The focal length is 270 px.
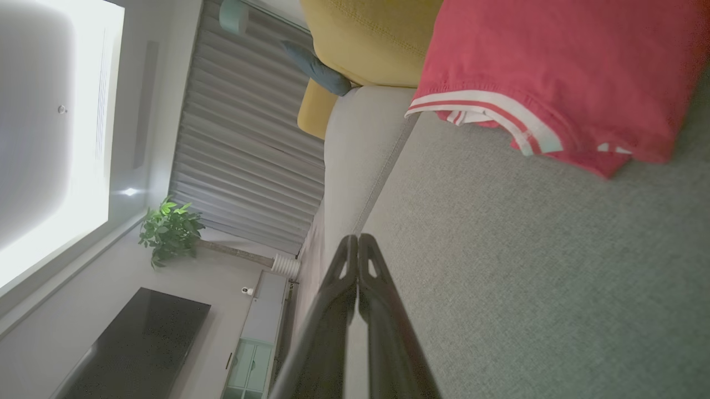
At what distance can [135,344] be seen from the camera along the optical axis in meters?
2.282

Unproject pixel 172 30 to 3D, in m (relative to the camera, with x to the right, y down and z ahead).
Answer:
(-2.070, -2.167, 2.991)

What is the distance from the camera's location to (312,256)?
3.138m

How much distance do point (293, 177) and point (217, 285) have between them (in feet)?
5.736

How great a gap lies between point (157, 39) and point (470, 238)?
13.346 ft

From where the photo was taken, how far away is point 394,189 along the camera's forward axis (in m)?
0.387

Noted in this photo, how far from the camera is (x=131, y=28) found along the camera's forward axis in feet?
8.130

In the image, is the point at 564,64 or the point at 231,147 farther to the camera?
the point at 231,147

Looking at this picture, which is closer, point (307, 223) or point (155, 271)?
point (155, 271)

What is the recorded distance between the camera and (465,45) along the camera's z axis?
19.6 cm

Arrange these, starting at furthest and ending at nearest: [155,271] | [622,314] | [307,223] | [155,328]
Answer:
1. [307,223]
2. [155,271]
3. [155,328]
4. [622,314]

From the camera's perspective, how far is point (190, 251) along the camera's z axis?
3.418 meters

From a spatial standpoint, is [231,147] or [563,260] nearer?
[563,260]

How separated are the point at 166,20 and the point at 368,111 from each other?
11.313 feet

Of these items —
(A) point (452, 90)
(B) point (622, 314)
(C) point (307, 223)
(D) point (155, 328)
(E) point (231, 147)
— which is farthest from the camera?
(C) point (307, 223)

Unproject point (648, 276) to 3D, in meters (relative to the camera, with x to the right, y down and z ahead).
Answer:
(0.124, 0.023, 0.110)

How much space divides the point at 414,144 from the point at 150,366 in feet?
9.364

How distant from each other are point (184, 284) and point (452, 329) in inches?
141.60

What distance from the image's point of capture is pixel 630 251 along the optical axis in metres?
0.118

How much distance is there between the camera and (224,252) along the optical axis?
3.659 meters

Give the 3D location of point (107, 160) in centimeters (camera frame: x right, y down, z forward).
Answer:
(-256.4, -63.0, 274.5)

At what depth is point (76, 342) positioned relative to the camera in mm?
2163

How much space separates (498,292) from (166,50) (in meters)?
4.207
